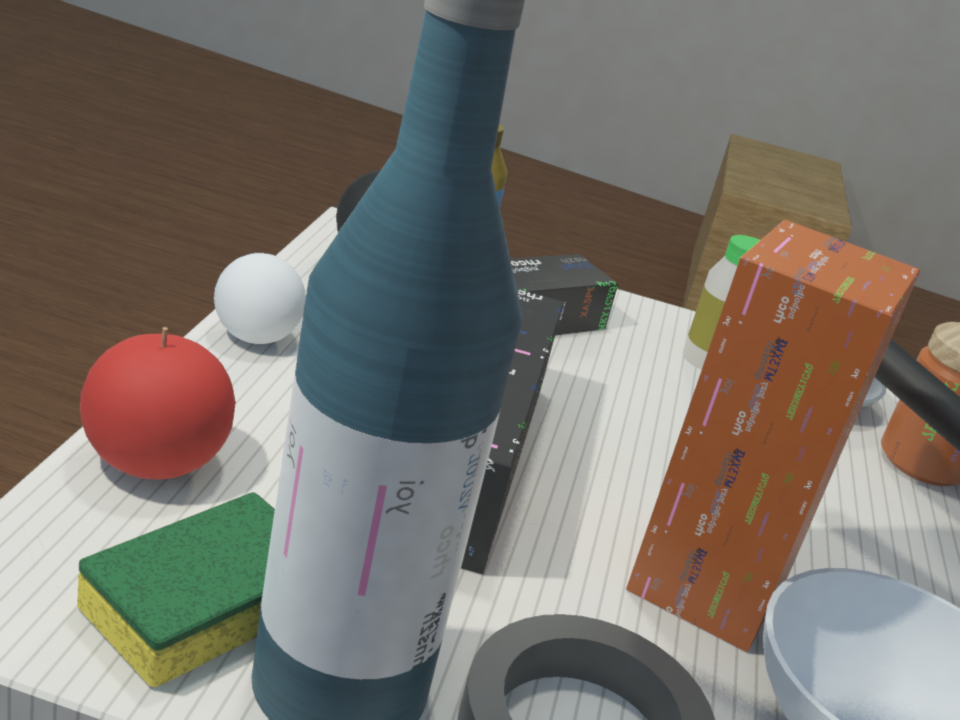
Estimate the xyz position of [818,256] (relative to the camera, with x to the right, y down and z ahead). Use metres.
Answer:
(0.152, -0.046, 0.501)

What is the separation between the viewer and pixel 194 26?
4.14m

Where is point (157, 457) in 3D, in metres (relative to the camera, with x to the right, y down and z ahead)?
(-0.156, 0.047, 0.539)

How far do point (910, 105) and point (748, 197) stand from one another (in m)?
0.94

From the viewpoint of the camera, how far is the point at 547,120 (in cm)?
375.0

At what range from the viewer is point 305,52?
4.00 meters

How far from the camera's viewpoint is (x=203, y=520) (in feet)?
1.67

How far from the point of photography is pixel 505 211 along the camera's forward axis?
3.33 meters

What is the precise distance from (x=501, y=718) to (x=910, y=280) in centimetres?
26.1

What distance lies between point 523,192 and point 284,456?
3.15 metres

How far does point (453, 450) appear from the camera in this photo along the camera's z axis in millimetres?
385

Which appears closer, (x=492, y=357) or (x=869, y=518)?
(x=492, y=357)

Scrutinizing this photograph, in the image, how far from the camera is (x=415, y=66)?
34.8 centimetres

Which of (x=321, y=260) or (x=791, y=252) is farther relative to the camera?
(x=791, y=252)

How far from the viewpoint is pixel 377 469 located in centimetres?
38.1

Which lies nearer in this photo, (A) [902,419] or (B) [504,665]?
(B) [504,665]

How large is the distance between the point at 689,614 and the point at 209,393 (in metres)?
0.26
